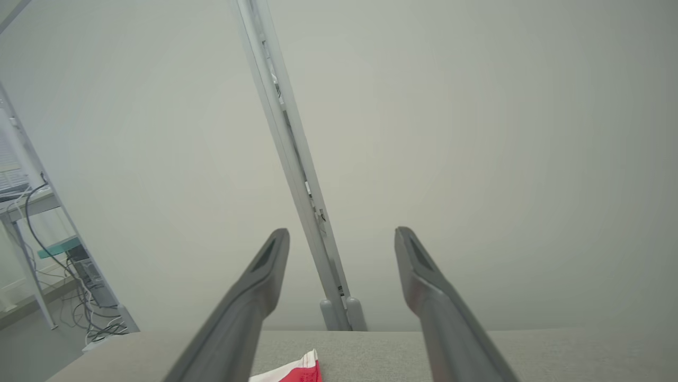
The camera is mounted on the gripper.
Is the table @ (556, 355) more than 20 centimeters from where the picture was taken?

yes

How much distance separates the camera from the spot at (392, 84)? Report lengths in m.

0.488 meters

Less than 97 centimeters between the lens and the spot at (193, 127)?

yes

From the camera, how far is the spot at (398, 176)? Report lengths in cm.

54.1 centimeters

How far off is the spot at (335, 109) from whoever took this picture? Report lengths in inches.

21.2 inches

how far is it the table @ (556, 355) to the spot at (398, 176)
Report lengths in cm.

35.8 centimeters

